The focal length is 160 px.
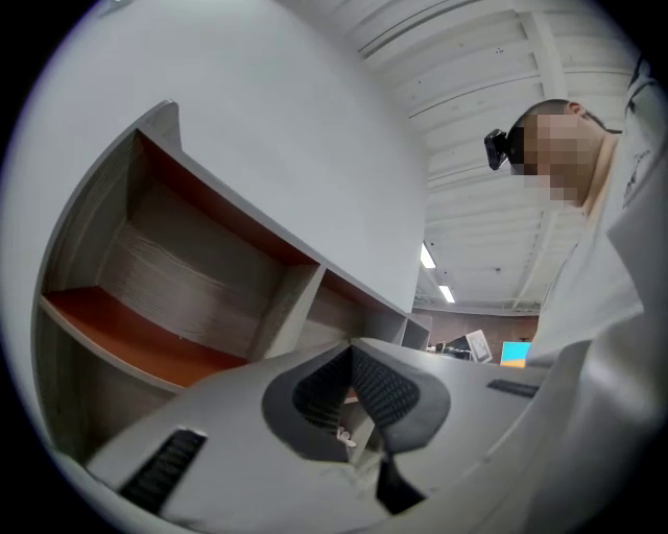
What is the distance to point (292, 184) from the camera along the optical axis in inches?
13.00

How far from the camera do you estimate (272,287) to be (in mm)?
293

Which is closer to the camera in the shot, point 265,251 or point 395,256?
point 265,251

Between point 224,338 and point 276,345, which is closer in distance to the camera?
point 276,345

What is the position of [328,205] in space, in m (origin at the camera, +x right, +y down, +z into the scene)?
(-0.036, -0.152, 0.398)

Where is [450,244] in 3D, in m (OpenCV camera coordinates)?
(1.817, -0.319, 2.327)

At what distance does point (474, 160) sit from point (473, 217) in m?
0.84

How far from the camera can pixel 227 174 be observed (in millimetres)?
235

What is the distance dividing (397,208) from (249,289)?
0.64 metres

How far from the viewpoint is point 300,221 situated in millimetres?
344

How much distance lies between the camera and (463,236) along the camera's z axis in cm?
204.2

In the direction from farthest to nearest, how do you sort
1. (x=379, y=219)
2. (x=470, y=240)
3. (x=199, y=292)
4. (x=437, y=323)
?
1. (x=437, y=323)
2. (x=470, y=240)
3. (x=379, y=219)
4. (x=199, y=292)

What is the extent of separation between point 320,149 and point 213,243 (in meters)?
0.37

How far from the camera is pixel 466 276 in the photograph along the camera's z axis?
2.96 m

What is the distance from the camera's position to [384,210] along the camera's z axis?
583 mm

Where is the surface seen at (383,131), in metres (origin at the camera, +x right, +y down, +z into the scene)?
(0.208, -0.662, 0.639)

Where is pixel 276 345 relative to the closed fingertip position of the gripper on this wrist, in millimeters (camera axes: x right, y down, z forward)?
(-100, 61, 85)

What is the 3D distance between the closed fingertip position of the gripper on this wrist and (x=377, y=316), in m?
0.38

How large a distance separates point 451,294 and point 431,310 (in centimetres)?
184.2

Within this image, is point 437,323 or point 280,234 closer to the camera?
point 280,234

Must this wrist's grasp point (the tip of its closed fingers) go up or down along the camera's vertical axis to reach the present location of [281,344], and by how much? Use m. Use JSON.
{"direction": "down", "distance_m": 0.055}

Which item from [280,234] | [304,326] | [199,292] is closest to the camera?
[280,234]

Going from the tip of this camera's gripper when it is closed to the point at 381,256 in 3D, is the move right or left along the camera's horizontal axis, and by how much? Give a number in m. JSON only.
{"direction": "right", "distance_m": 0.134}

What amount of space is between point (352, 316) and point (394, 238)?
1.202 feet

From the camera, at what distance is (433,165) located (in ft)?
4.43

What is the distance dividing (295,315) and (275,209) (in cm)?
22.5

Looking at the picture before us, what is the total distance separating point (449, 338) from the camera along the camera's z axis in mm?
4130
